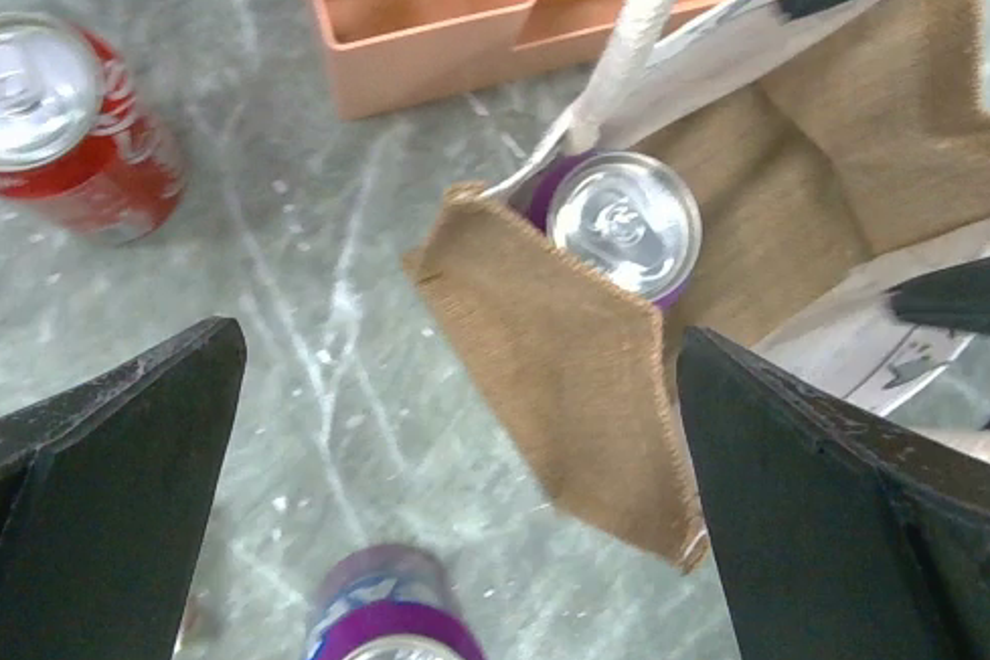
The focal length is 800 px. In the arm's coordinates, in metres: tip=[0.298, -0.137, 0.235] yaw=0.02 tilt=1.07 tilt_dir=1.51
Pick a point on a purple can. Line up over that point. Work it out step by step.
Purple can: at (393, 656)
Spot straight below the gripper: (411, 375)
Gap right in the image ≈ -0.010 m
Gap up in the image ≈ -0.089 m
Image right, in the arm's axes = (cos(yaw), sin(yaw)) = (cos(0.02), sin(0.02)) = (1.000, 0.020)
Image up, in the arm's axes = (-sin(yaw), cos(yaw)) = (-0.020, 1.000)
Move = gap right × image right + gap up × image up = -0.010 × (1.000, 0.020) + (-0.089) × (-0.020, 1.000) = (-0.008, -0.089) m
New position = tip + move = (0.298, -0.137) + (-0.008, -0.089) = (0.290, -0.226) m
Distance to move = √((-0.008)² + (-0.089)²) = 0.089 m
Lined up before the move (within 0.02 m)? 0.089 ≥ 0.02, so no
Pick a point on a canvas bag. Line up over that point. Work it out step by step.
Canvas bag: at (857, 150)
Spot straight below the gripper: (411, 375)
Gap right in the image ≈ 0.185 m
Gap up in the image ≈ 0.092 m
Image right, in the arm's axes = (cos(yaw), sin(yaw)) = (cos(0.02), sin(0.02)) = (1.000, 0.020)
Image up, in the arm's axes = (-sin(yaw), cos(yaw)) = (-0.020, 1.000)
Move = gap right × image right + gap up × image up = 0.185 × (1.000, 0.020) + 0.092 × (-0.020, 1.000) = (0.183, 0.096) m
New position = tip + move = (0.298, -0.137) + (0.183, 0.096) = (0.481, -0.041) m
Distance to move = √(0.183² + 0.096²) = 0.207 m
Lined up before the move (within 0.02 m)? 0.207 ≥ 0.02, so no
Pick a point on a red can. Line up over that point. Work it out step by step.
Red can: at (43, 120)
Spot straight below the gripper: (411, 375)
Gap right in the image ≈ -0.125 m
Gap up in the image ≈ 0.077 m
Image right, in the arm's axes = (cos(yaw), sin(yaw)) = (cos(0.02), sin(0.02)) = (1.000, 0.020)
Image up, in the arm's axes = (-sin(yaw), cos(yaw)) = (-0.020, 1.000)
Move = gap right × image right + gap up × image up = -0.125 × (1.000, 0.020) + 0.077 × (-0.020, 1.000) = (-0.127, 0.074) m
New position = tip + move = (0.298, -0.137) + (-0.127, 0.074) = (0.171, -0.063) m
Distance to move = √((-0.127)² + 0.074²) = 0.147 m
Lined up before the move (within 0.02 m)? 0.147 ≥ 0.02, so no
